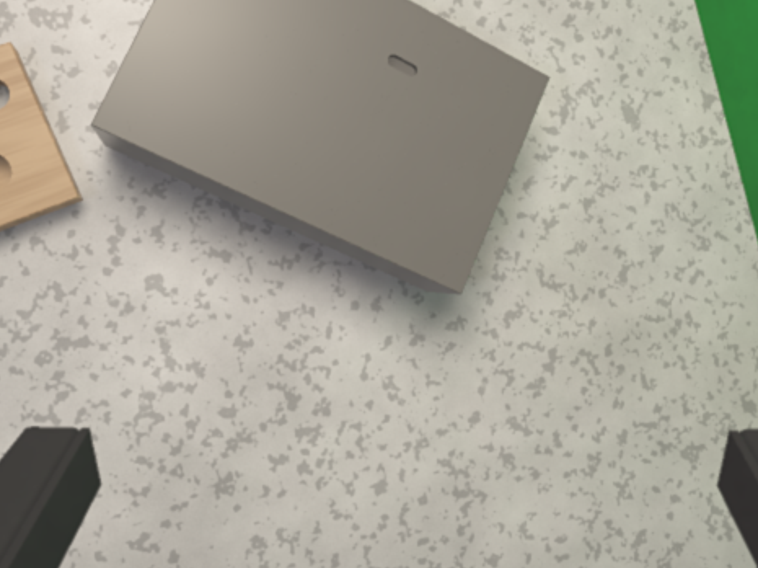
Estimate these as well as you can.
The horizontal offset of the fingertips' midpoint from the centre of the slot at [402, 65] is 5.3 in.
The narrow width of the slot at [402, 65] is 0.2 in.
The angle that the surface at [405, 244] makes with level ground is 0 deg.
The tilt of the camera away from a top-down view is 13 deg.
